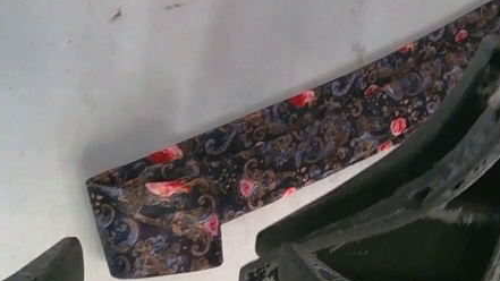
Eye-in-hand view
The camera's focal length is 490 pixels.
Is the robot's tool lined up with the fabric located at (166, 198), allowing 0.023 metres of error?
A) No B) Yes
Answer: A
Distance the end effector must still advance to draw level with the fabric?
A) 0.027 metres B) 0.007 metres C) 0.014 metres D) 0.053 metres
Answer: D
